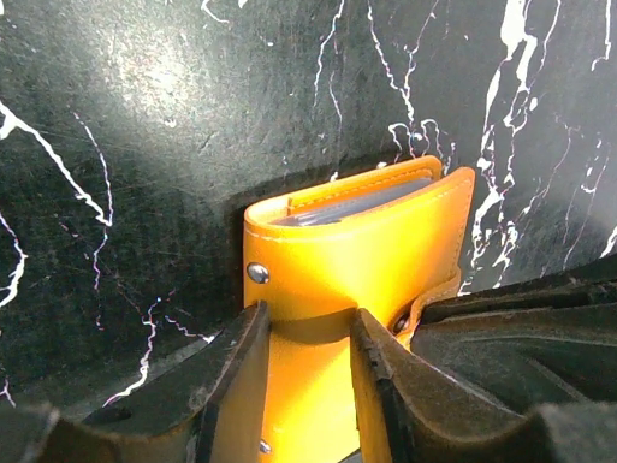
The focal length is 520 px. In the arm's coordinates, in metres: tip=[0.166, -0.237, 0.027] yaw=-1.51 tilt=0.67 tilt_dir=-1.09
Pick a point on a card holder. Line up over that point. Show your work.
Card holder: pixel (350, 241)
Going straight down, the gripper lands at: (305, 314)
Gap right in the image: about 0.010 m
Gap up in the image: about 0.025 m
Image right, in the arm's axes = (cos(yaw), sin(yaw)) = (cos(-1.51), sin(-1.51)) = (0.061, -0.998)
Image up, in the arm's axes = (-sin(yaw), cos(yaw)) = (0.998, 0.061)
Move = gap right * image right + gap up * image up = 0.010 * (0.061, -0.998) + 0.025 * (0.998, 0.061) = (0.026, -0.008) m
Target = tip + move = (0.166, -0.237) + (0.026, -0.008) = (0.192, -0.245) m
Length of the move = sqrt(0.026^2 + (-0.008)^2) = 0.027 m
Lined up already (within 0.02 m)? 0.027 >= 0.02, so no
